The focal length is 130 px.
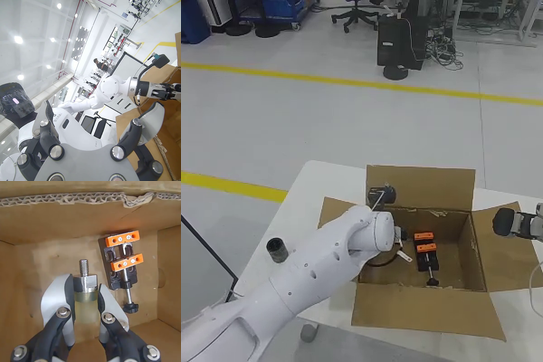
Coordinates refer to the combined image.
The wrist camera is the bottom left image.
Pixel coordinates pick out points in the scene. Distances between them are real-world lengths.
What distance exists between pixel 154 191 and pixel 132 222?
0.075 m

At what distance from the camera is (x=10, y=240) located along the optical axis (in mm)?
168

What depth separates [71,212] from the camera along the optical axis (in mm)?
104

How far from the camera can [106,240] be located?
216mm

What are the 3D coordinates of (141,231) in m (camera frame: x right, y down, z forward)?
(0.104, -0.082, 0.266)

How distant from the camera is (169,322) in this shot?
0.909 ft

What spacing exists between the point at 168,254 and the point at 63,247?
216 millimetres

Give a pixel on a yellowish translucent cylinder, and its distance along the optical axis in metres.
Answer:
[85, 308], 0.122 metres

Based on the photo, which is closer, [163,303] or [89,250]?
[89,250]

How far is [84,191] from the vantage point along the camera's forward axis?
0.277 ft

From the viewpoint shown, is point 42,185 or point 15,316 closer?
point 42,185

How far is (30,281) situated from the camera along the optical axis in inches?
8.71

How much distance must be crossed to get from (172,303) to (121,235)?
0.633 feet

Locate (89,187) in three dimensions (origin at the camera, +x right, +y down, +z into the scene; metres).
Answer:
(-0.001, -0.051, 0.080)

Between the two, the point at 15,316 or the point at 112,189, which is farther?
the point at 15,316

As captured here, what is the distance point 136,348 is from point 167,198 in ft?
0.386

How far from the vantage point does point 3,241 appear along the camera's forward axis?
0.536 feet

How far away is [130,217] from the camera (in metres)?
0.144
